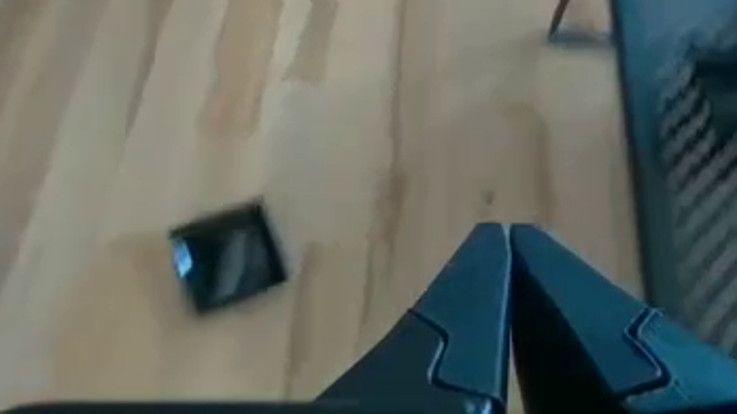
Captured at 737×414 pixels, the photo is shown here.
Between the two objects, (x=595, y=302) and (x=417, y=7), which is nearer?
(x=595, y=302)

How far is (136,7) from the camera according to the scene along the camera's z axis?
562 mm

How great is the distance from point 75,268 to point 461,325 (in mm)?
443

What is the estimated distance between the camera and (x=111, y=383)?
44.1cm

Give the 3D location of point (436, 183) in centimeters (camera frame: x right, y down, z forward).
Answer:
(5.0, -1.7, 50.1)

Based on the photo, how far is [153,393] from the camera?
439 mm

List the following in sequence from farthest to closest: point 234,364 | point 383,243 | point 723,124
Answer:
point 383,243 → point 234,364 → point 723,124

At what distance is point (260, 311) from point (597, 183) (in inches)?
10.11

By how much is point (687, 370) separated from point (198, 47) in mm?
529

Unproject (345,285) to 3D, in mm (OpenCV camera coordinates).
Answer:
(-14, 51, 468)

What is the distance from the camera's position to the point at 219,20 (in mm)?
558

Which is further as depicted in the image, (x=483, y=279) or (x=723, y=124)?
(x=723, y=124)

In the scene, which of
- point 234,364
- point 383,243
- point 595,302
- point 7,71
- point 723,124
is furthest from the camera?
point 7,71

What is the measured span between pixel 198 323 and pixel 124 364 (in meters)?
0.047

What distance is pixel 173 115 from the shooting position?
52.1cm

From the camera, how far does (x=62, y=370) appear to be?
443 mm

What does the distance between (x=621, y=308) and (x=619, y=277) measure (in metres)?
0.428

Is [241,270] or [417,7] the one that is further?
[417,7]

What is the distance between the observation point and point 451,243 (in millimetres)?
482

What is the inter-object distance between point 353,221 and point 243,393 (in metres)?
0.129

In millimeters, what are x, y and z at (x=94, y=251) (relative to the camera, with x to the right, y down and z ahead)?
(-174, 27, 475)

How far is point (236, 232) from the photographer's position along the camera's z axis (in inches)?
18.59

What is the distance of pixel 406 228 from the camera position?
19.14 inches
